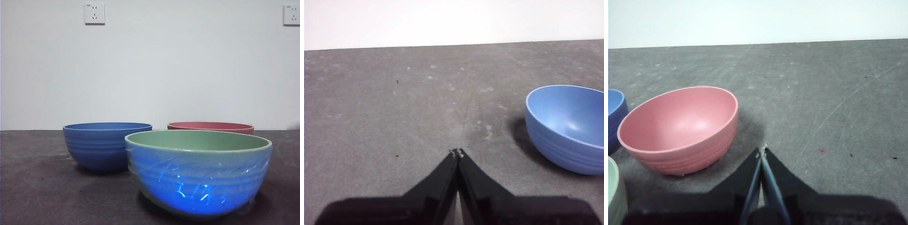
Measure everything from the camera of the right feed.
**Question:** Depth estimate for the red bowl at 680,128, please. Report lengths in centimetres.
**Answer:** The camera is 33.7 cm from the red bowl at 680,128.

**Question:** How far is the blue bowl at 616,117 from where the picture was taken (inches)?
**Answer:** 12.0 in from the camera.

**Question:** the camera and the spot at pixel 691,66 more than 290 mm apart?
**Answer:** yes

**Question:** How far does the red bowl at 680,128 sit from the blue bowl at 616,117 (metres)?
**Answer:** I'd say 0.088 m.

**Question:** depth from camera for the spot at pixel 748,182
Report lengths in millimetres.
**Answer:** Depth: 88 mm.

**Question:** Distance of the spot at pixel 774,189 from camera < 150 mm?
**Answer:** yes

